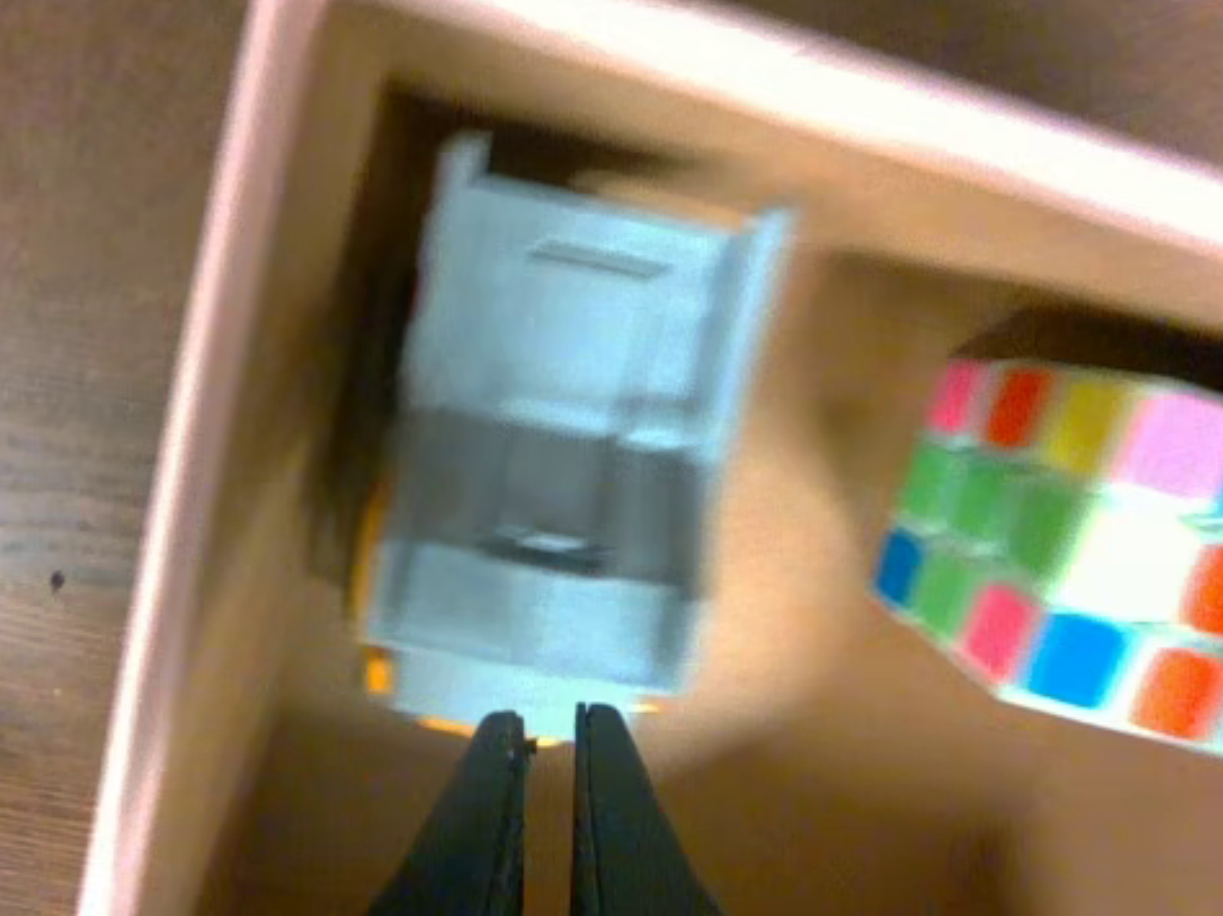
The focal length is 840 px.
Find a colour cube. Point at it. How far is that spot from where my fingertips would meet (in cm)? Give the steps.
Where the fingertips would meet: at (524, 756), depth ≈ 9.5 cm
Colour cube: at (1121, 556), depth ≈ 13.5 cm
Forward = object depth - fingertip depth = 13.5 - 9.5 = 4.0 cm
Right of the fingertips ≈ 9.7 cm
Down from the fingertips ≈ -1.7 cm
Distance = √(forward² + right² + down²) = √(4.0² + 9.7² + (-1.7)²) = 10.6 cm
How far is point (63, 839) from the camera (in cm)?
20.5
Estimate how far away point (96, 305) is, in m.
0.18
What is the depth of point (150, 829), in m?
0.10
